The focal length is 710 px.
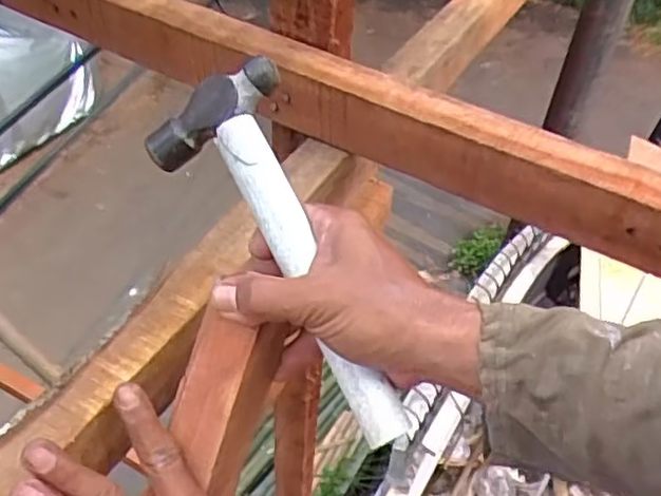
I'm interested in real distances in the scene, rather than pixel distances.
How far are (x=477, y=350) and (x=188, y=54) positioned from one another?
37.3 centimetres

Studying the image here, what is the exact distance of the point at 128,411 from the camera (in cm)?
37.6

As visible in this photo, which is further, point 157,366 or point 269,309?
point 157,366

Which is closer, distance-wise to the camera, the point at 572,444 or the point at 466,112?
the point at 572,444

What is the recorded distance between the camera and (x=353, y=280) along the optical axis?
1.163 feet

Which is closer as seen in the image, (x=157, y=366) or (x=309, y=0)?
(x=157, y=366)

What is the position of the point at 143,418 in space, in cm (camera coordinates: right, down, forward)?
(-10.0, 9.1, 37.8)

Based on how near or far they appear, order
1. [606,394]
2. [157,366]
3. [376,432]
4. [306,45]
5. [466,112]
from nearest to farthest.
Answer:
[606,394]
[376,432]
[157,366]
[466,112]
[306,45]

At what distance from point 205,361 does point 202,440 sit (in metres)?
0.045

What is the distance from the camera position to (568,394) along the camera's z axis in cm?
33.4

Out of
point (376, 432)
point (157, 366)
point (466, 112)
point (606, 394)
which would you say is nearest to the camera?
point (606, 394)

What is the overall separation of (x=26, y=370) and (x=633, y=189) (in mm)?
1866

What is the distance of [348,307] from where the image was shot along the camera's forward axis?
13.53 inches

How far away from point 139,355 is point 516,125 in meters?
0.291

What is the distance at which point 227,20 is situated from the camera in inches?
22.43

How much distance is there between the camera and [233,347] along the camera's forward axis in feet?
1.233

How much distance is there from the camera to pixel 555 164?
1.549 feet

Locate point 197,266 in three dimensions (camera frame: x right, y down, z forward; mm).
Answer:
(-87, 12, 464)

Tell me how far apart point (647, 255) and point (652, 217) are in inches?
1.36

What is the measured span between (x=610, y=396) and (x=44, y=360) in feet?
6.205

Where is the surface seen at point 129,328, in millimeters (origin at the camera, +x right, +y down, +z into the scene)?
(-121, 49, 426)

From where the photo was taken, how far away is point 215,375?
1.256 ft

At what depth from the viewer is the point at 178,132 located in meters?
0.414
